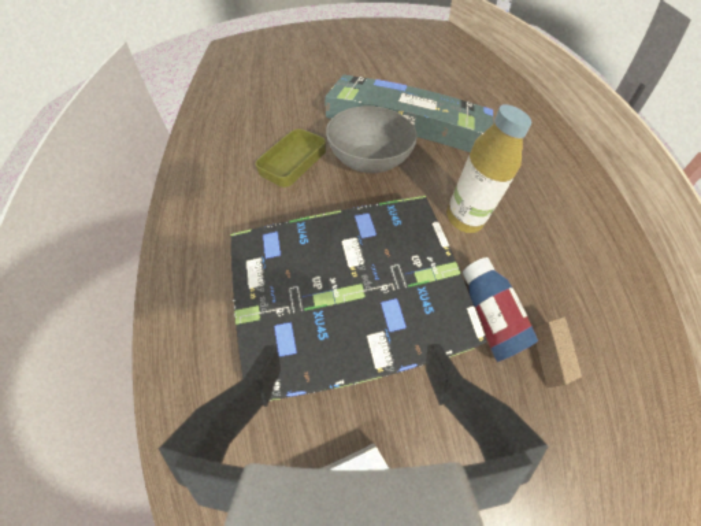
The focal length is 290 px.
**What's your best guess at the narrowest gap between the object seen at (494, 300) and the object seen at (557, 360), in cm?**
2 centimeters

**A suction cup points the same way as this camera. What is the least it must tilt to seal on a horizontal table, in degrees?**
27°

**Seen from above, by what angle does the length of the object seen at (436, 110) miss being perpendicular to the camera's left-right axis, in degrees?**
72°

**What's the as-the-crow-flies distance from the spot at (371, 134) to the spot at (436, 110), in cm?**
10 centimeters

